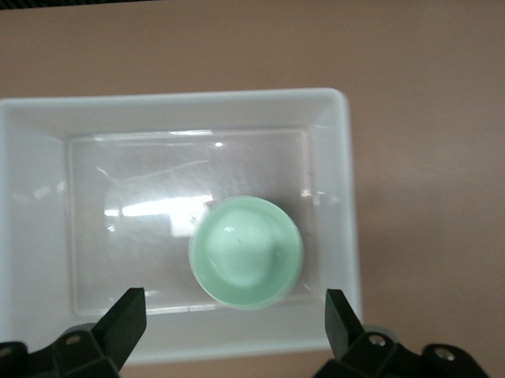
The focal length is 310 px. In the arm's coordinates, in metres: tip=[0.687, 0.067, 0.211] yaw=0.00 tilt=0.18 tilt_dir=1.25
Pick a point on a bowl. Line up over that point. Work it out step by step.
Bowl: at (246, 252)
Going straight down, the gripper lands at: (237, 256)
Gap right in the image ≈ 0.011 m
Gap up in the image ≈ 0.005 m
Image right, in the arm's axes = (cos(yaw), sin(yaw)) = (cos(0.00), sin(0.00)) = (1.000, 0.000)
Image up, in the arm's axes = (-sin(yaw), cos(yaw)) = (0.000, 1.000)
Move = gap right · image right + gap up · image up = 0.011 · (1.000, 0.000) + 0.005 · (0.000, 1.000) = (0.011, 0.005) m
Target = tip + move = (0.687, 0.067) + (0.011, 0.005) = (0.698, 0.072) m
Length of the move = √(0.011² + 0.005²) = 0.012 m
Lined up to begin with (within 0.02 m)? 0.012 < 0.02, so yes
